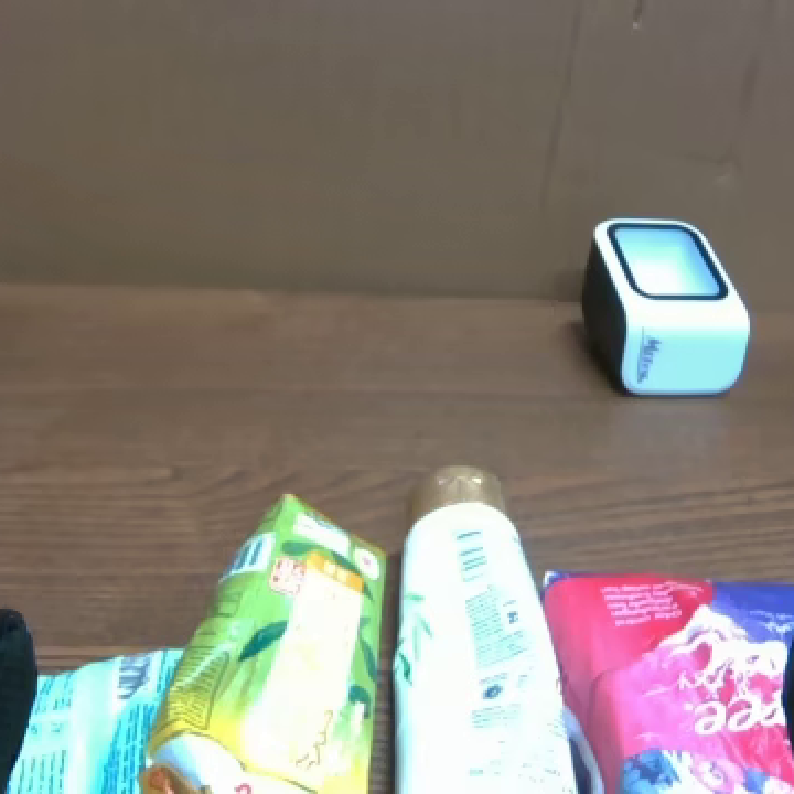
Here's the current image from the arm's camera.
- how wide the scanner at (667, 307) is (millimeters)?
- 115 mm wide.
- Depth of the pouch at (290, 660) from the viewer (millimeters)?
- Its depth is about 240 mm.
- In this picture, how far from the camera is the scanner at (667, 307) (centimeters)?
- 47.8 cm or so.
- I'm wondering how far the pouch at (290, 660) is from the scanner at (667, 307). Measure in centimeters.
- My estimate is 35.5 cm.
